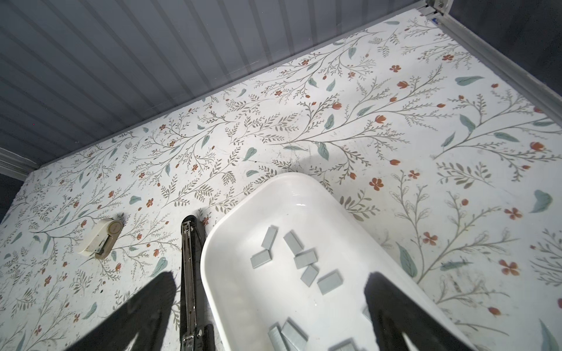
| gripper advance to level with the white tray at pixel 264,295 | 90 mm |
